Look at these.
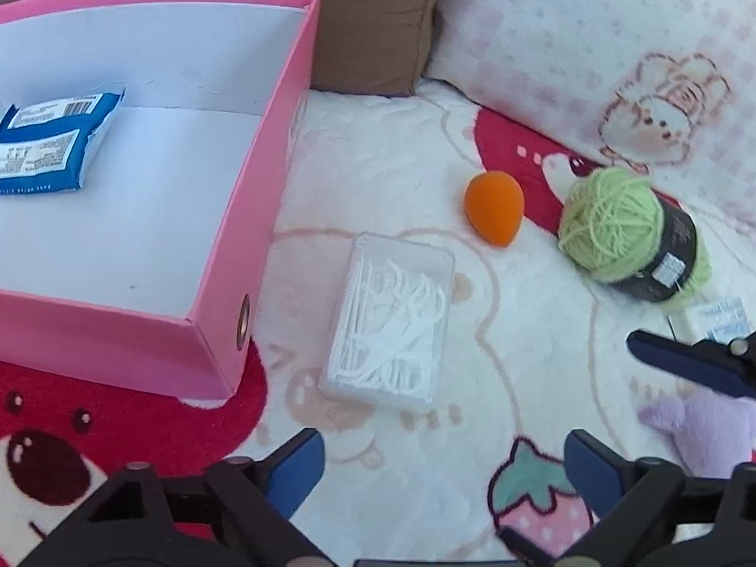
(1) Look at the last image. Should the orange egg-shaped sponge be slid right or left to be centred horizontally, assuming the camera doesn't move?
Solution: Left.
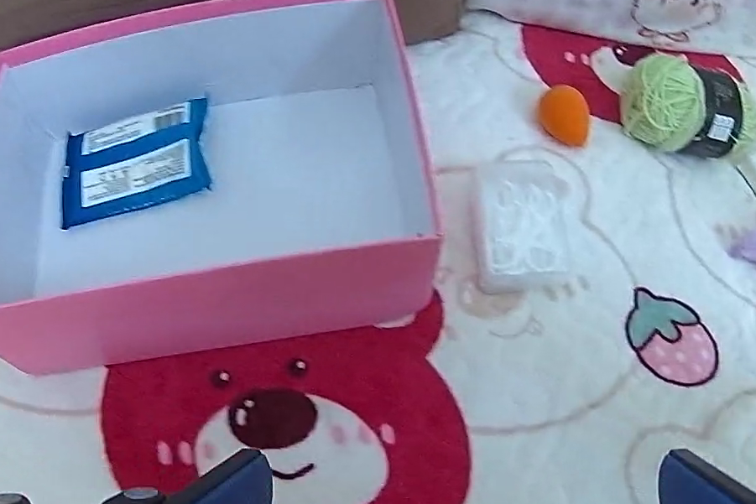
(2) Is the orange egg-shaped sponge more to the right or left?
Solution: Right.
